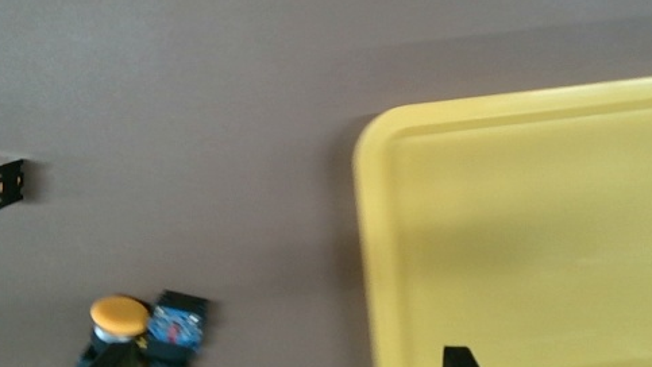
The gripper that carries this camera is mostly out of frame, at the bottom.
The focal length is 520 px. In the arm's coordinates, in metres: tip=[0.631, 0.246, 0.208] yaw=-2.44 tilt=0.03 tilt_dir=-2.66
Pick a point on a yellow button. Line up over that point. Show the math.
Yellow button: pixel (118, 315)
Going straight down, the gripper lands at: (304, 217)
Error right in the picture ~ -0.128 m
Error up in the picture ~ -0.061 m
Picture right, in the arm's axes = (cos(yaw), sin(yaw)) = (cos(-2.44), sin(-2.44)) = (-0.764, -0.645)
Picture up, in the arm's axes = (-sin(yaw), cos(yaw)) = (0.645, -0.764)
Move = error right * picture right + error up * picture up = -0.128 * (-0.764, -0.645) + (-0.061) * (0.645, -0.764) = (0.058, 0.129) m
Goal = tip + move = (0.631, 0.246) + (0.058, 0.129) = (0.689, 0.375) m
Distance to move = sqrt(0.058**2 + 0.129**2) = 0.141 m
Already lined up (within 0.02 m)? 0.141 >= 0.02, so no
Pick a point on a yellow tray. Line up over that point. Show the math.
Yellow tray: pixel (564, 234)
Going straight down, the gripper lands at: (304, 217)
Error right in the picture ~ 0.192 m
Error up in the picture ~ -0.017 m
Picture right, in the arm's axes = (cos(yaw), sin(yaw)) = (cos(-2.44), sin(-2.44)) = (-0.764, -0.645)
Picture up, in the arm's axes = (-sin(yaw), cos(yaw)) = (0.645, -0.764)
Move = error right * picture right + error up * picture up = 0.192 * (-0.764, -0.645) + (-0.017) * (0.645, -0.764) = (-0.158, -0.111) m
Goal = tip + move = (0.631, 0.246) + (-0.158, -0.111) = (0.473, 0.135) m
Distance to move = sqrt((-0.158)**2 + (-0.111)**2) = 0.193 m
Already lined up (within 0.02 m)? 0.193 >= 0.02, so no
